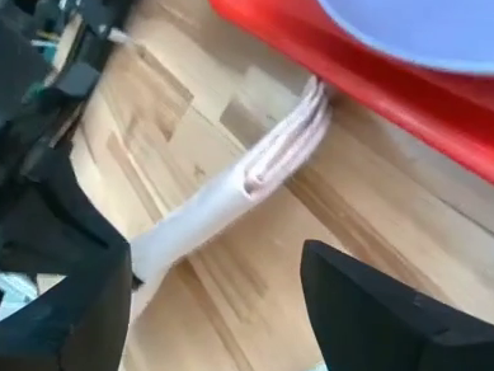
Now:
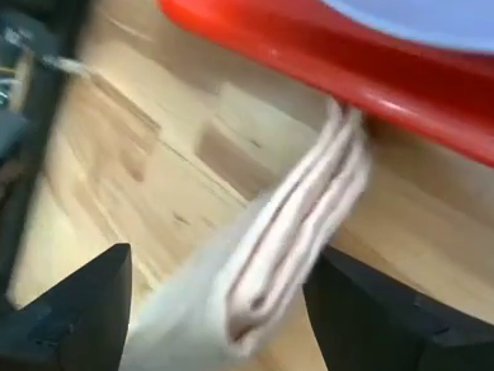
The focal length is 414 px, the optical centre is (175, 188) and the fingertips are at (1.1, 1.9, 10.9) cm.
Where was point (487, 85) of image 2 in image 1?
[432, 89]
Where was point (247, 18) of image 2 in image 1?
[277, 18]
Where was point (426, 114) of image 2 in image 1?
[395, 107]
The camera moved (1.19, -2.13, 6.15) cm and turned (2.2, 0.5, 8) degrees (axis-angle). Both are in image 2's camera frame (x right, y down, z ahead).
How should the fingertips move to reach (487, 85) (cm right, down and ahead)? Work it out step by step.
Match in image 1: (432, 89)
Lens distortion: small
Corrected for the turn = (432, 89) rotated by (-2.2, -0.5, -8) degrees = (410, 72)
Parallax in x = 410 - 487 = -77 px
Pixels from centre = 410 - 175 = 235 px
Depth = (focal length * move right - pixels from centre * move ahead) / parallax = (414 * 1.19 - 235 * 6.15) / (-77) = (492.66 - 1445.25) / (-77) = -952.59 / (-77) = 12.4 cm
Right of the camera ~ 9.5 cm
Down from the camera ~ -3.1 cm
Offset = (right, down, depth) - fingertips = (9.5, -3.1, 12.4) - (1.1, 1.9, 10.9) = (8.4, -5.0, 1.5) cm
Between the fingers? no
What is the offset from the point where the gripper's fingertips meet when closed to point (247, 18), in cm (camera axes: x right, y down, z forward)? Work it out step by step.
Match in image 1: (277, 18)
Lens distortion: small
Corrected for the turn = (277, 18) rotated by (-2.2, -0.5, -8) degrees = (249, 25)
Parallax in y = 25 - 18 = 7 px, too small to triangulate
Depth ~ 20.2 cm
Right of the camera = (x - centre x) * depth / focal length = (247 - 175) * 20.2 / 414 = 3.5 cm
Down from the camera = (y - centre y) * depth / focal length = (18 - 188) * 20.2 / 414 = -8.3 cm
Offset = (right, down, depth) - fingertips = (3.5, -8.3, 20.2) - (1.1, 1.9, 10.9) = (2.4, -10.2, 9.3) cm
Between the fingers? no
